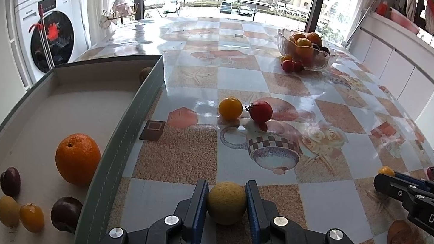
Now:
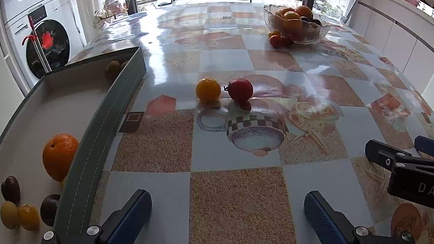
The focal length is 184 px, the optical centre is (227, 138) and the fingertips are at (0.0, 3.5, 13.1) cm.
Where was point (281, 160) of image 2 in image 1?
[297, 179]
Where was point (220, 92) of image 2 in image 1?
[241, 111]
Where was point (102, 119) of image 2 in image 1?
[126, 125]
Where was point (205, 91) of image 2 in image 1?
[228, 109]
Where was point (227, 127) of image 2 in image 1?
[248, 145]
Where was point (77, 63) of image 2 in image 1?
[91, 61]
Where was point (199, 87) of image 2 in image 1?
[223, 105]
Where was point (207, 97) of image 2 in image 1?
[230, 115]
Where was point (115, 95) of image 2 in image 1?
[139, 102]
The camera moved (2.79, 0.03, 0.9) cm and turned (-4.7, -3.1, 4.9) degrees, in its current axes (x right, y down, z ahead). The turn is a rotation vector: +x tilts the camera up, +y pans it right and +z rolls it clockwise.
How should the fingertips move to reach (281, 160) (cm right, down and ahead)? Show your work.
In image 1: (297, 179)
Lens distortion: too large to triangulate
Depth ≈ 13.4 cm
Right of the camera ≈ 4.1 cm
Down from the camera ≈ 1.6 cm
From the fingertips = (right, down, depth) - fingertips = (4.1, 1.6, 13.4) - (0.0, 3.5, 13.1) = (4.1, -1.9, 0.3) cm
If I closed now, would that point be between the fingertips? maybe
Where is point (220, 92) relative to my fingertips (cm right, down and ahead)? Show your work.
In image 1: (241, 111)
Lens distortion: small
Without the rotation = (241, 111) rotated by (4.7, 3.1, -4.9) degrees = (248, 94)
Shift in x = 248 - 220 = 28 px
Pixels from centre = 248 - 227 = 21 px
Depth = (focal length * move right - pixels from centre * move ahead) / shift = (184 * 2.79 - 21 * 0.9) / 28 = (513.36 - 18.9) / 28 = 494.46 / 28 = 17.7 cm
Right of the camera ≈ -0.7 cm
Down from the camera ≈ -4.6 cm
From the fingertips = (right, down, depth) - fingertips = (-0.7, -4.6, 17.7) - (0.0, 3.5, 13.1) = (-0.7, -8.1, 4.6) cm
If I closed now, would that point be between the fingertips? no
